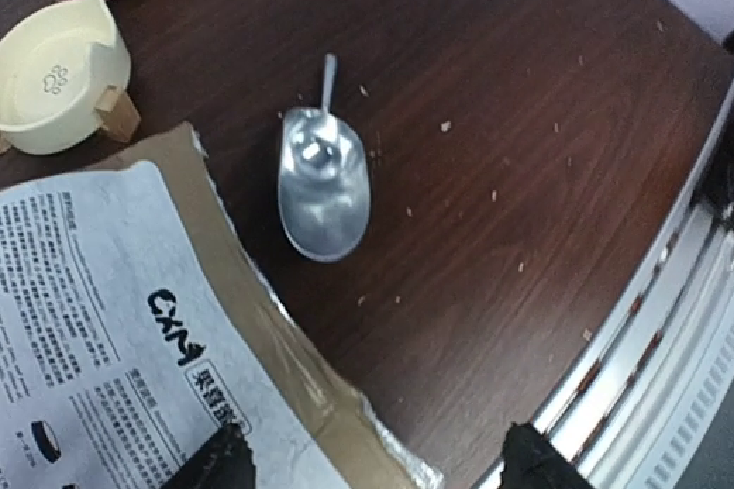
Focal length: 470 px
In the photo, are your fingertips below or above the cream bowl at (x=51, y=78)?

below

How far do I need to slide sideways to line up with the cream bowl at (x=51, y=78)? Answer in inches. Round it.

10 left

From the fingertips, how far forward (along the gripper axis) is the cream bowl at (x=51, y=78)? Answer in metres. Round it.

0.26

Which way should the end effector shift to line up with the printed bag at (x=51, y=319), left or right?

left

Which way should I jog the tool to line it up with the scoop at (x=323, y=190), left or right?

left

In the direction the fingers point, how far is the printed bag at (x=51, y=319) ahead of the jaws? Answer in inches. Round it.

3

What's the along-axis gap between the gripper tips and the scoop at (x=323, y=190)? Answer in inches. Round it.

7

